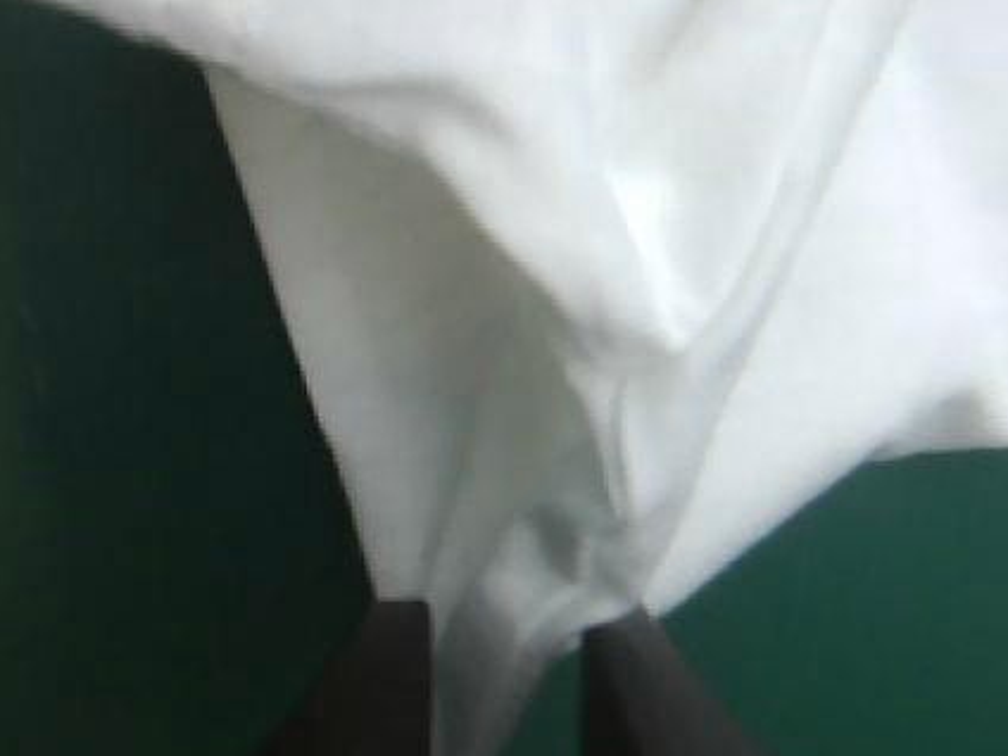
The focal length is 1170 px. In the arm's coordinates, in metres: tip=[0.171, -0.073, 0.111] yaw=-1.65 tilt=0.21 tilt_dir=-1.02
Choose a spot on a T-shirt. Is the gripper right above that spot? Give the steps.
T-shirt: pixel (704, 196)
Where the gripper would land: (519, 682)
Error right in the image ≈ 0.014 m
Error up in the image ≈ 0.049 m
Image right, in the arm's axes = (cos(yaw), sin(yaw)) = (cos(-1.65), sin(-1.65)) = (-0.079, -0.997)
Image up, in the arm's axes = (-sin(yaw), cos(yaw)) = (0.997, -0.079)
Move = error right × image right + error up × image up = 0.014 × (-0.079, -0.997) + 0.049 × (0.997, -0.079) = (0.048, -0.018) m
New position = tip + move = (0.171, -0.073) + (0.048, -0.018) = (0.219, -0.091) m
Length of the move = √(0.048² + (-0.018)²) = 0.051 m
Lined up (within 0.02 m)? 0.051 ≥ 0.02, so no
